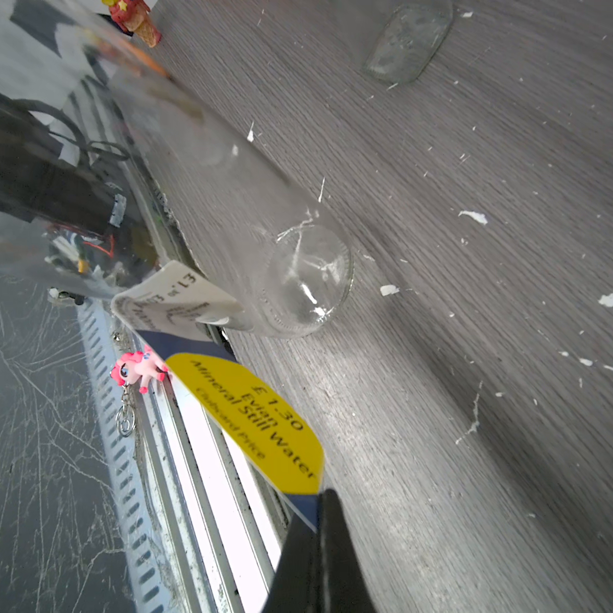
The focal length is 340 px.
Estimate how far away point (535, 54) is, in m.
0.20
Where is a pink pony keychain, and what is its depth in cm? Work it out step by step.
Position in the image: (140, 367)
Opposite edges: (123, 354), (149, 381)
Size in the image = sqrt((149 - 123)^2 + (381 - 354)^2) = 37 px
Real size ≈ 3.2 cm
Distance = focal length * real size / size in the image = 340 * 3.2 / 37 = 29.4 cm
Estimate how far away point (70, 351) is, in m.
0.35
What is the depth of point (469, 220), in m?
0.19
